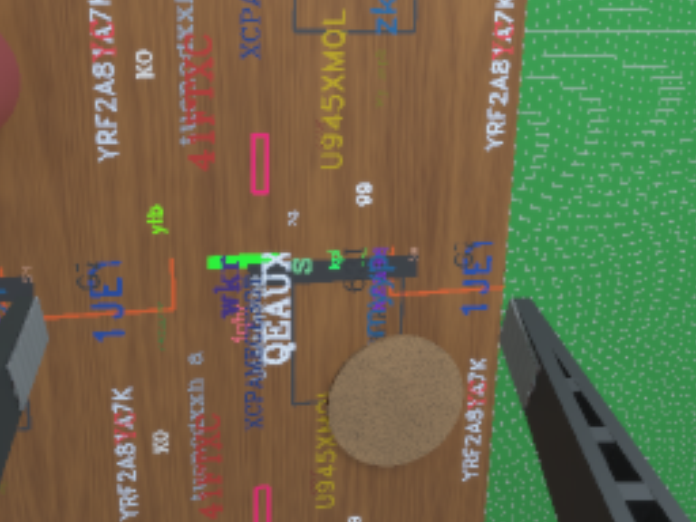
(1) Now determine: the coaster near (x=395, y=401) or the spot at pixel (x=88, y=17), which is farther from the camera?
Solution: The more distant is the coaster near (x=395, y=401).
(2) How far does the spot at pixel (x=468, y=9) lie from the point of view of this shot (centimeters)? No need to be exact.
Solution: It's 42 cm away.
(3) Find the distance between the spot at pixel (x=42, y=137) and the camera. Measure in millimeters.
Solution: Somewhere near 370 mm.
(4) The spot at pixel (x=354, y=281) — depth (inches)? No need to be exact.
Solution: Around 18 in.
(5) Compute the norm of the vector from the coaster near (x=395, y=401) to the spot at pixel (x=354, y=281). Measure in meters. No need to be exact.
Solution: approx 0.09 m
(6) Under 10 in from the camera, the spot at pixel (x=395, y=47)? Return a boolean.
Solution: False
